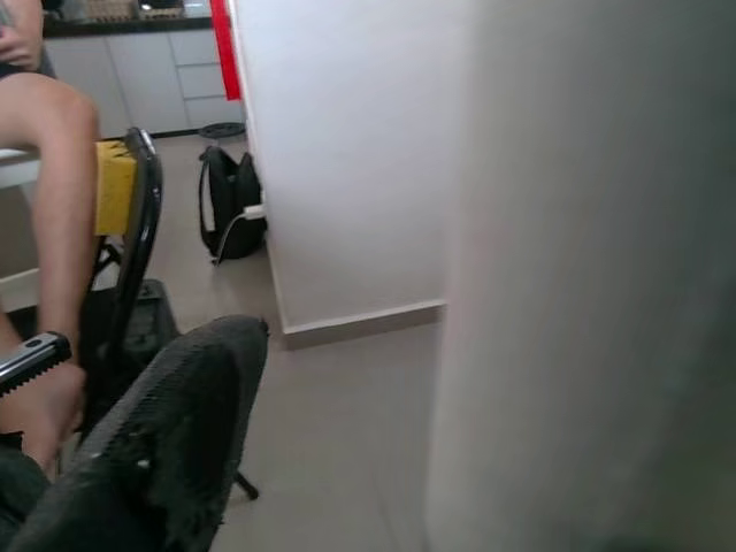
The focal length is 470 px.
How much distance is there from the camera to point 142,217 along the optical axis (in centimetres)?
67.8

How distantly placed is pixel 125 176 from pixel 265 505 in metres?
0.669

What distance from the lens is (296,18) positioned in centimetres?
94.4

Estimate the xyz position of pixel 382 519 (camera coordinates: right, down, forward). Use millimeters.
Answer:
(24, 470, 891)

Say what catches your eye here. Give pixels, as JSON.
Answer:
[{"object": "leg", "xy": [587, 276]}, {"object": "backpack", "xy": [224, 202]}]

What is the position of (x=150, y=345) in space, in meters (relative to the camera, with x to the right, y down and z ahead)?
(-0.382, 0.126, 0.810)

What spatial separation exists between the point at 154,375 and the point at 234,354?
0.048 ft

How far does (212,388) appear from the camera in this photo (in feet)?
0.241

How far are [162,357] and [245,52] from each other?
1045mm

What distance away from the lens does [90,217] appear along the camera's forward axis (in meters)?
0.787

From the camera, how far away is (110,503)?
0.061 metres

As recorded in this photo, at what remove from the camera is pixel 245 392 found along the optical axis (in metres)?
0.083

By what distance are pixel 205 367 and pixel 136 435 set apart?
0.015m

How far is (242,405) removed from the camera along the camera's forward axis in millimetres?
81

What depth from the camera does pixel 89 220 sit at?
787mm
